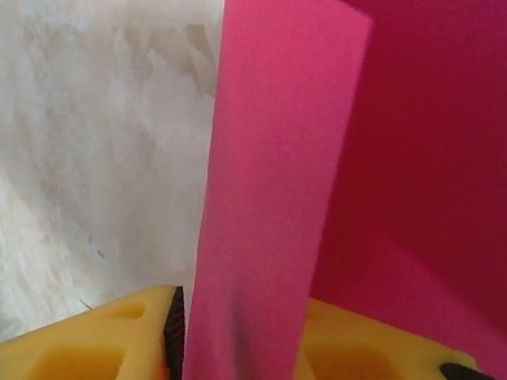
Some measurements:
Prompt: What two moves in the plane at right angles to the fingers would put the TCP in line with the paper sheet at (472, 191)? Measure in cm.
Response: 4.5 centimeters to the right, then 2.2 centimeters up

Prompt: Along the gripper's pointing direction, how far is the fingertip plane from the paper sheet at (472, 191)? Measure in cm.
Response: 0.6 centimeters

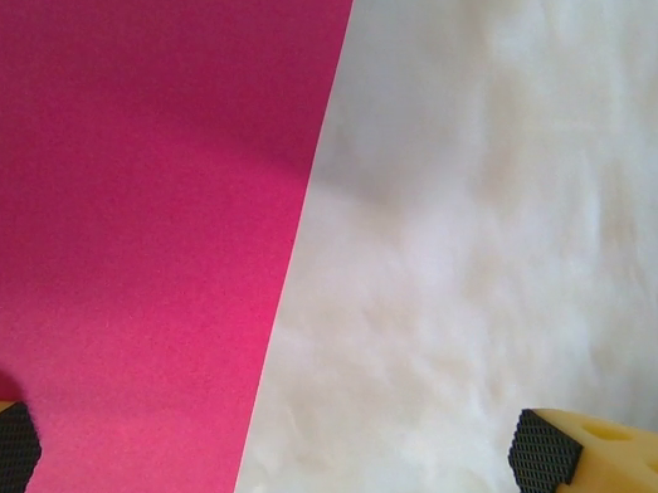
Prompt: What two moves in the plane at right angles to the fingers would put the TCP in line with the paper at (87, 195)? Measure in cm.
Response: 3.3 centimeters to the left, then 4.2 centimeters up

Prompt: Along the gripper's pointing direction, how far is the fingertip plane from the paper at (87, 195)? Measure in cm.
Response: 1.3 centimeters

